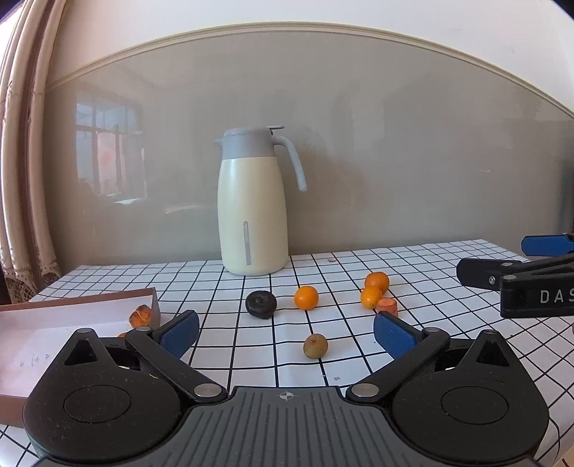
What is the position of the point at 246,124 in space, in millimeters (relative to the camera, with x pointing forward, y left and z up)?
(545, 88, 274)

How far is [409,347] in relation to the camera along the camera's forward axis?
0.098 m

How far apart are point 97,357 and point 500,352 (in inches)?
5.37

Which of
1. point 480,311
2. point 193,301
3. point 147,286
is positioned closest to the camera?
point 480,311

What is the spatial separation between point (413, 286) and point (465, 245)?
0.330m

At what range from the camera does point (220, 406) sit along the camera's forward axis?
54mm

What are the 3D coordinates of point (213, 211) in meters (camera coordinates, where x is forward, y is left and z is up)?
(0.589, 0.164, 0.084)

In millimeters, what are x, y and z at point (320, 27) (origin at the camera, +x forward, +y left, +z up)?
(486, -82, 537)

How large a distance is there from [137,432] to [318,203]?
587 millimetres

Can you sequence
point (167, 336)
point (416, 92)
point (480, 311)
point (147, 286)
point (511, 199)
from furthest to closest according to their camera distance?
1. point (511, 199)
2. point (416, 92)
3. point (147, 286)
4. point (480, 311)
5. point (167, 336)

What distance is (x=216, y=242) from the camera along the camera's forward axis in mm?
606

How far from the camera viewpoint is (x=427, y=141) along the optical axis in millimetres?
578

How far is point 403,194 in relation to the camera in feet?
1.999

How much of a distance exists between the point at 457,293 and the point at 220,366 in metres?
0.372

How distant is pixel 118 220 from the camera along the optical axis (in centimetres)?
57.3

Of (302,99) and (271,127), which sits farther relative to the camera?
(302,99)

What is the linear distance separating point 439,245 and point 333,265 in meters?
0.318

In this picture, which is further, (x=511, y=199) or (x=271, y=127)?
(x=511, y=199)

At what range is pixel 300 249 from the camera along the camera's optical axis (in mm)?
624

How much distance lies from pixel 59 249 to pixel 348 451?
2.800 ft

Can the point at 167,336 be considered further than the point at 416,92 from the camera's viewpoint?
No

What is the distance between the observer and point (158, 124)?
1.727 feet

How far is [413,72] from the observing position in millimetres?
526
